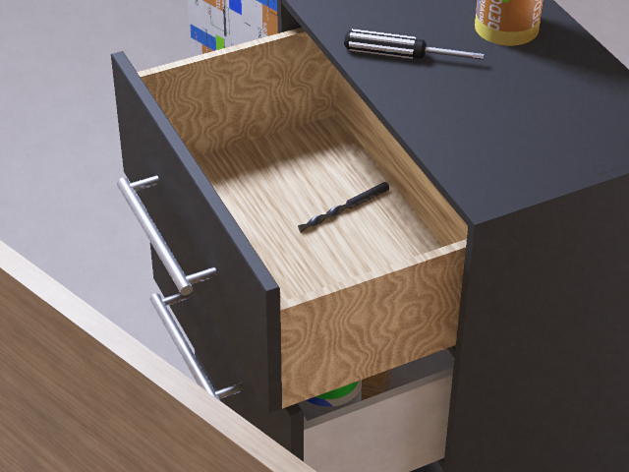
### Is the surface at (387,380) farther from the camera than the surface at (71,204), or is it the other way around?
The surface at (71,204)

### In this photo, does the screwdriver at (396,45) lie less than 0.8 m from the point the shot was taken from? (yes/no)
No

### Quick one: the surface at (369,139) or the surface at (344,346), which is farther out from the camera?
The surface at (369,139)

### Need depth of the surface at (424,142) from the camera. Round it.
1.2 m

